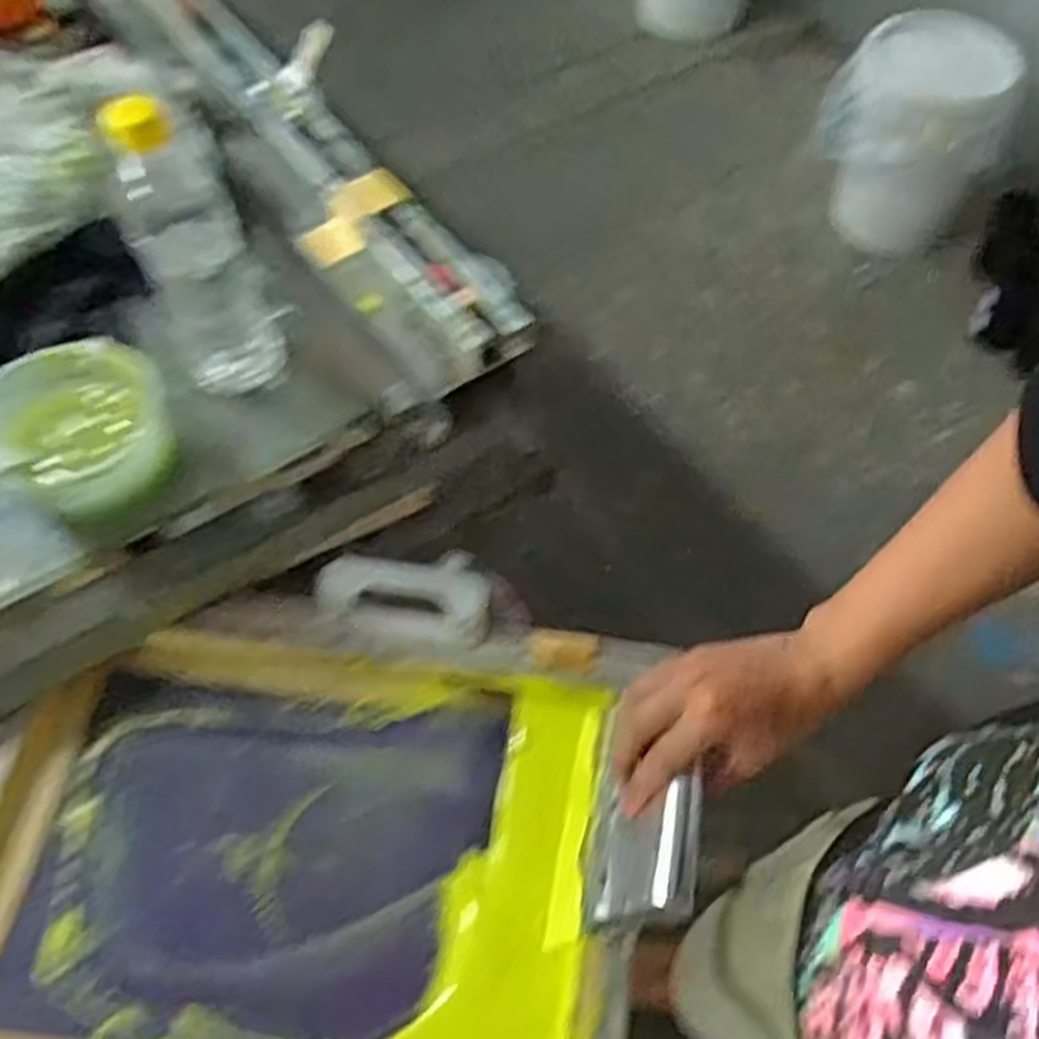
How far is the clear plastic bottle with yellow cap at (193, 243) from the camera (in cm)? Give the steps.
Opposite edges: (126, 94), (252, 394)
Real size ≈ 22.7 cm
Size in the image = √((252 - 126)² + (394 - 94)²) = 325 px
Focal length ≈ 970 px
Depth = focal length · real size / size in the image = 970 · 22.7 / 325 = 67.8 cm
